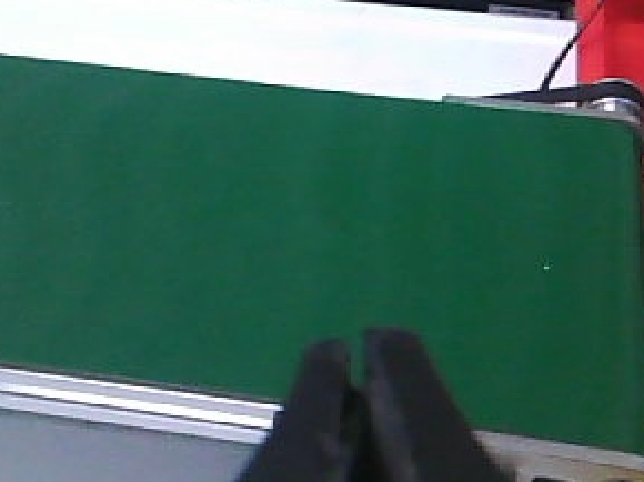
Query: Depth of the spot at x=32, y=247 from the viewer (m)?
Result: approximately 0.370 meters
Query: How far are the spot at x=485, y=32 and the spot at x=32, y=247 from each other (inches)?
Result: approximately 11.7 inches
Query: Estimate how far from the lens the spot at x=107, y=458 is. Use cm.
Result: approximately 39.3 centimeters
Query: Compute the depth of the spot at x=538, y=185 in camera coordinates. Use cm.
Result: approximately 38.8 centimeters
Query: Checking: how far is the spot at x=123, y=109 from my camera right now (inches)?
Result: approximately 16.5 inches
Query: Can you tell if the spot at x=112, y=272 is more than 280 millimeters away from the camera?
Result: yes
